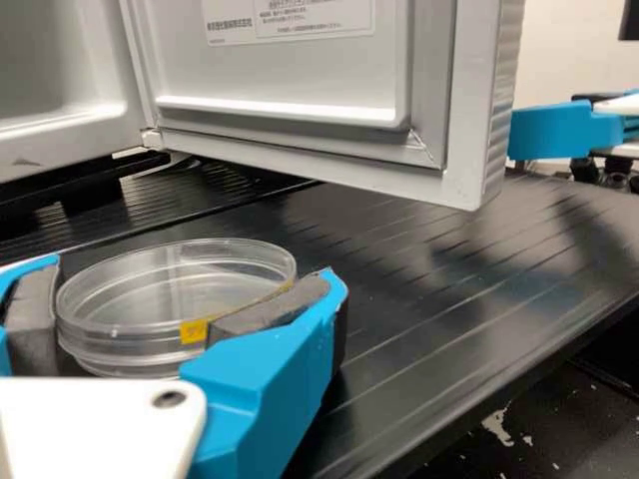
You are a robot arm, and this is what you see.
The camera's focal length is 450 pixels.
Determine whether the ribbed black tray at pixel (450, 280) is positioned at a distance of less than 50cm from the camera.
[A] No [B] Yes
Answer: [B] Yes
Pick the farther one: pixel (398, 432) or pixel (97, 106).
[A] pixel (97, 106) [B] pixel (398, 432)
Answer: [A] pixel (97, 106)
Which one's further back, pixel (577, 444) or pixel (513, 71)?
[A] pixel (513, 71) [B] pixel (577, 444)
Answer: [B] pixel (577, 444)
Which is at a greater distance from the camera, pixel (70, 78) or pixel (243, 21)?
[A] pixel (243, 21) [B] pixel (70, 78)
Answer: [B] pixel (70, 78)
